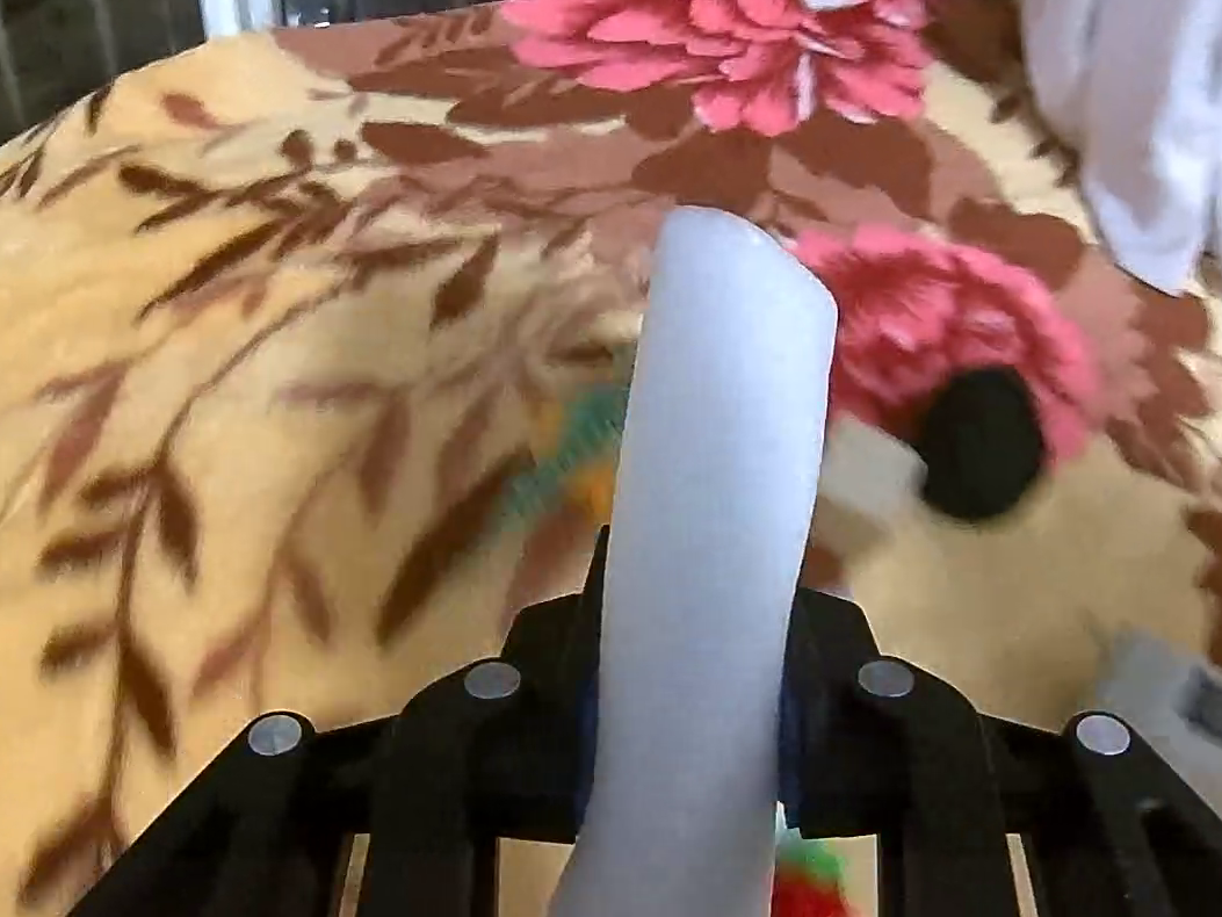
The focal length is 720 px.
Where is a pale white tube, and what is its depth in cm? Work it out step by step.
Location: (711, 609)
Opposite edges: (600, 614), (784, 646)
Span in pixels = √((784 − 600)² + (646 − 614)²) = 187 px
Real span ≈ 2.3 cm
Distance = focal length × real span / span in pixels = 720 × 2.3 / 187 = 8.9 cm
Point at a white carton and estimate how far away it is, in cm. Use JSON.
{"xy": [1199, 702], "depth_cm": 16.4}
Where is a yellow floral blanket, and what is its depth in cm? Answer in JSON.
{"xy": [108, 377], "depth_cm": 22.6}
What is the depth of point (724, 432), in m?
0.09
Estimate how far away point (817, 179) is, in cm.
40.5
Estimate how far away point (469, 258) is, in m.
0.31
